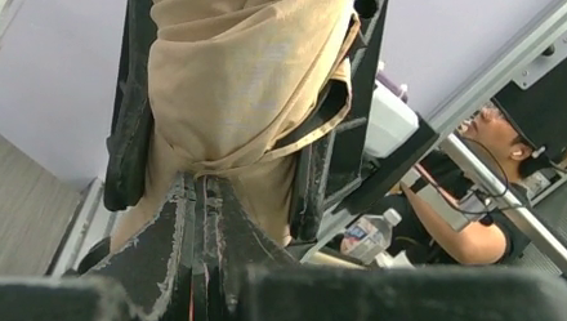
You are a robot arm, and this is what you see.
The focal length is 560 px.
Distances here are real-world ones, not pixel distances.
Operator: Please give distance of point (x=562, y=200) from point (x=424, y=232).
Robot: Estimated: 391.7cm.
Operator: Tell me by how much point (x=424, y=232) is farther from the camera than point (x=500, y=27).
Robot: It's 67.5cm farther away.
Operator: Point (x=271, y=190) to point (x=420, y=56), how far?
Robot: I'd say 64.1cm.
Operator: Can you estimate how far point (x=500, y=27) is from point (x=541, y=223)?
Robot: About 34.7cm apart.
